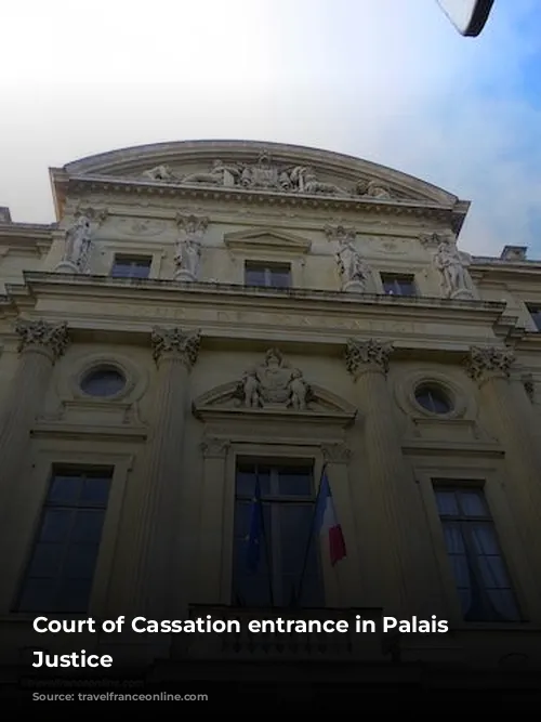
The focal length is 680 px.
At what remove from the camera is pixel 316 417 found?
15.4 metres

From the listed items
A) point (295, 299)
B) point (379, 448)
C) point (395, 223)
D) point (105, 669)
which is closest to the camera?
point (105, 669)

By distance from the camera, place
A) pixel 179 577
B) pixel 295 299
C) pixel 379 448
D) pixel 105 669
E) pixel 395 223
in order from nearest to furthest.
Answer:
pixel 105 669
pixel 179 577
pixel 379 448
pixel 295 299
pixel 395 223

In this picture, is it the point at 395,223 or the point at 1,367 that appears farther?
the point at 395,223

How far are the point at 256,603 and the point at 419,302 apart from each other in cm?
952

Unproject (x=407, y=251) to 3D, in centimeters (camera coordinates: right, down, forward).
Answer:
(436, -348, 2155)

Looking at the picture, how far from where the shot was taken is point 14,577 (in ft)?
40.1

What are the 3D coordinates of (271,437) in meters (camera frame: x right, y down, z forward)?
(0.01, 1.71, 15.05)

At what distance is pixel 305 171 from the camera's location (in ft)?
78.9

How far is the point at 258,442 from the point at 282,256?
7.61 metres

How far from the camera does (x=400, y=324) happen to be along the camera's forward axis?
18.2 metres

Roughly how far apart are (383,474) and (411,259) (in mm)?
9212

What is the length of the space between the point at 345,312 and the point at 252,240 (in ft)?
14.3

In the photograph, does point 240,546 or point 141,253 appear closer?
point 240,546

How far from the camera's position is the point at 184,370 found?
16172 millimetres

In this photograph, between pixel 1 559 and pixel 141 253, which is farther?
pixel 141 253

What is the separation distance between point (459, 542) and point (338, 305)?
22.9 feet

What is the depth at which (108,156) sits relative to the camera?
22812 mm

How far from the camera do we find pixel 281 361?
56.0 ft

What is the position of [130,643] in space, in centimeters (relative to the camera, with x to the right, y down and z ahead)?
(-231, 465, 1114)

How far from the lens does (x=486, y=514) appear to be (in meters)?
14.6

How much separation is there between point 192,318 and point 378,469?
6.30 meters

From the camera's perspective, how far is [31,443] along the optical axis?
14352mm
